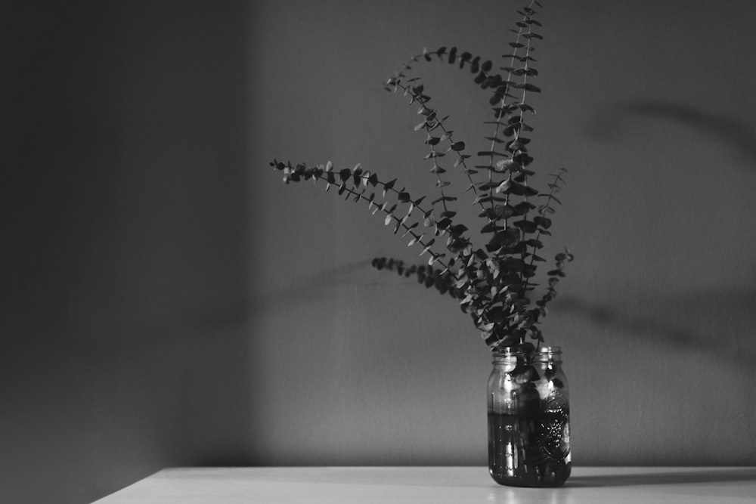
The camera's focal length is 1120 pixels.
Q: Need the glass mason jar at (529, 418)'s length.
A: Estimated 13 cm.
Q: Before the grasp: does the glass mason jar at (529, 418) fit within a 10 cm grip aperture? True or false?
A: true
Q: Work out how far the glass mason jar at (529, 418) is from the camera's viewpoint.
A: About 110 cm from the camera.
